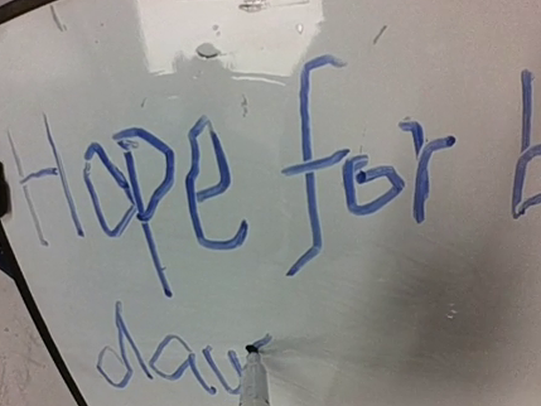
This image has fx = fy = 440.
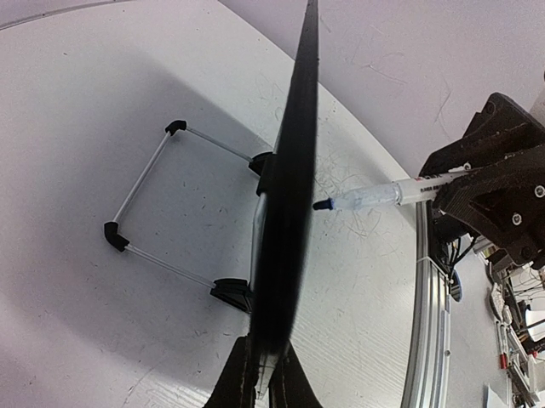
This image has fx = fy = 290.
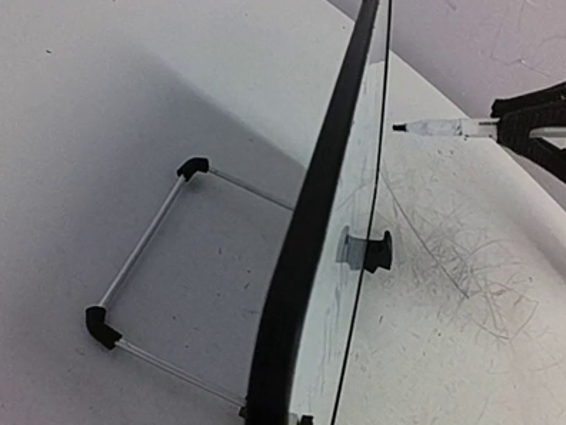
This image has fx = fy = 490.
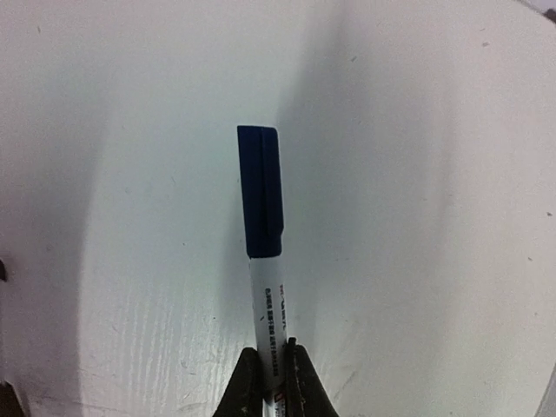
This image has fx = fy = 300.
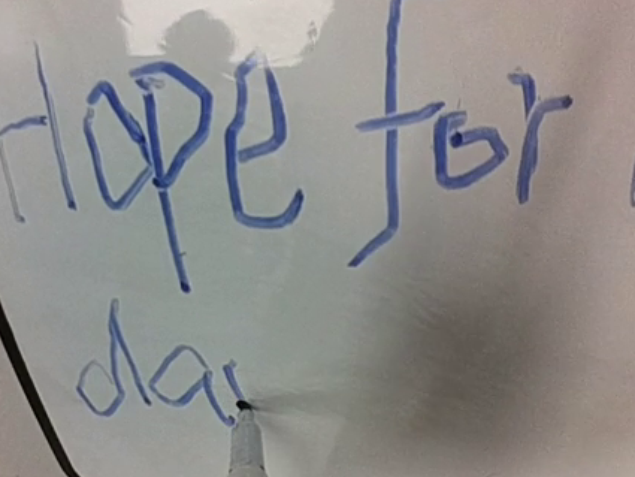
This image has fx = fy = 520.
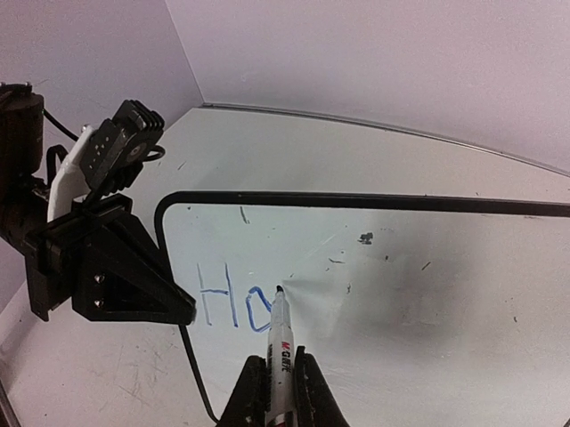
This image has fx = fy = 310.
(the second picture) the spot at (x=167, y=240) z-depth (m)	0.25
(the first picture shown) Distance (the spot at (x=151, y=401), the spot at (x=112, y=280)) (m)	0.06
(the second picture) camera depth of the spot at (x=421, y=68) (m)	0.56
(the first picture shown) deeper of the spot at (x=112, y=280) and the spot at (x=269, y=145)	spot at (x=112, y=280)
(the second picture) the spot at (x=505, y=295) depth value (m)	0.68
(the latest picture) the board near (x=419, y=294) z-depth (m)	0.13
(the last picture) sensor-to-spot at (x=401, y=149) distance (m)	0.45
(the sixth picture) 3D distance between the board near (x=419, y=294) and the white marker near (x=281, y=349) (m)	0.07
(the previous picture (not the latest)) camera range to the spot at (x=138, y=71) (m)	0.10
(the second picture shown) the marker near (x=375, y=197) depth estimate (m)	0.11
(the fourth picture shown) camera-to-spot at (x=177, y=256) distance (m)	0.16
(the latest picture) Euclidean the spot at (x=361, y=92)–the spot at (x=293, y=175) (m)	0.21
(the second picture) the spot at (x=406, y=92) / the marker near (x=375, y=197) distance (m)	0.63
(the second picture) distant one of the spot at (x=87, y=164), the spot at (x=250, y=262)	spot at (x=250, y=262)
